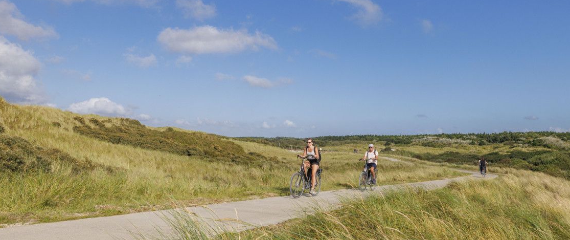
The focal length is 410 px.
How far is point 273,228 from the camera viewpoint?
658cm

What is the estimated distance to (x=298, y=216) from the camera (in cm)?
772

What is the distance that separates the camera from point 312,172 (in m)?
12.4

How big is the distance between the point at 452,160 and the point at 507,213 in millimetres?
59519

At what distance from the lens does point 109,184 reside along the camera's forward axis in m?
10.9

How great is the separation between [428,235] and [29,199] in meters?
8.10

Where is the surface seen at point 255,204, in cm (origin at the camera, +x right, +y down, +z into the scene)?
(-75, 214, 1024)

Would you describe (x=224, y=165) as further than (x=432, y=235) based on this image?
Yes

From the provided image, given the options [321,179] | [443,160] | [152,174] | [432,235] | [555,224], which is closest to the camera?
[432,235]

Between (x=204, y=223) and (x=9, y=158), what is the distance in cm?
725

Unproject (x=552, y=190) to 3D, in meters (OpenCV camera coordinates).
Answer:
(14.28, 3.77, 21.71)

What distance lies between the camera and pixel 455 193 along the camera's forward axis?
36.7 ft

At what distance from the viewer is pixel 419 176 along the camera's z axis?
84.5 ft

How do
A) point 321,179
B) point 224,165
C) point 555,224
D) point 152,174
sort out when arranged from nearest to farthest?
point 555,224 < point 152,174 < point 321,179 < point 224,165

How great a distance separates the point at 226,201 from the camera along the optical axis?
35.3ft

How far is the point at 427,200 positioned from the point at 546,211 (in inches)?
152

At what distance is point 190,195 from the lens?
38.0 feet

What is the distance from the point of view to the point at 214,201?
34.9 ft

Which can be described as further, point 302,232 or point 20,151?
point 20,151

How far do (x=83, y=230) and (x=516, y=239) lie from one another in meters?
6.60

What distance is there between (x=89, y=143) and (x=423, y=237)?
69.7ft

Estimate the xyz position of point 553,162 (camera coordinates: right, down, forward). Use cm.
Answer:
(3241, 512, 4899)
